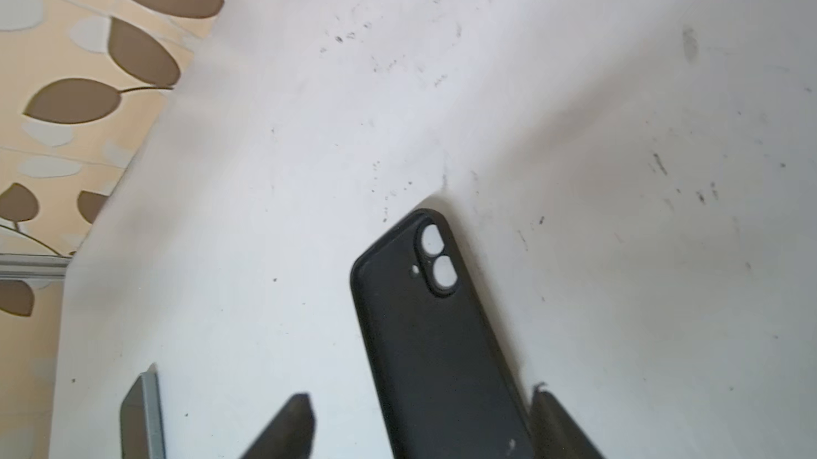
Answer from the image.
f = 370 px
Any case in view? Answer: Yes.
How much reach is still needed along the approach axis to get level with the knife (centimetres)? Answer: Not found.
